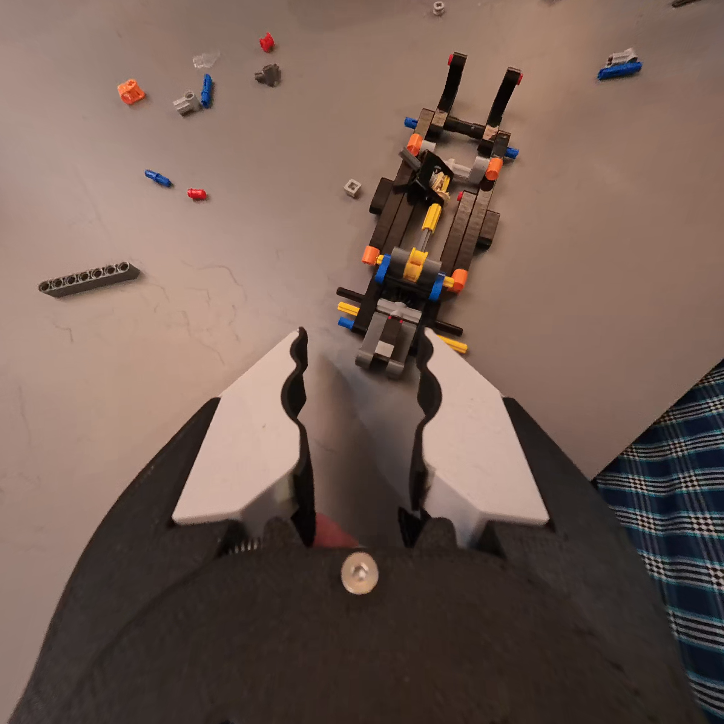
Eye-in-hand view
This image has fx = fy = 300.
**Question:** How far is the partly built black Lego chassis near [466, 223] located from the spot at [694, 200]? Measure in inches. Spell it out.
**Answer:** five inches

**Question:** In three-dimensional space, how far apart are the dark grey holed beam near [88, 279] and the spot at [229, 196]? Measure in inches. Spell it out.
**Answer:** four inches

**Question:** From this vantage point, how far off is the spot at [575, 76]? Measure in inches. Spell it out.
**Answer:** eight inches

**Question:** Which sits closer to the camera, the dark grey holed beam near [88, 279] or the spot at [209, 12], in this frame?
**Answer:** the dark grey holed beam near [88, 279]

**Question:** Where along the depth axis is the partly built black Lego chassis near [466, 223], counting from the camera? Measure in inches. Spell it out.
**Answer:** seven inches

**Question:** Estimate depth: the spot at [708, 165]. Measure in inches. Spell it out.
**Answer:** seven inches

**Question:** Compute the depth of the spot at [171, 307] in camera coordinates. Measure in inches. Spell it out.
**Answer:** seven inches

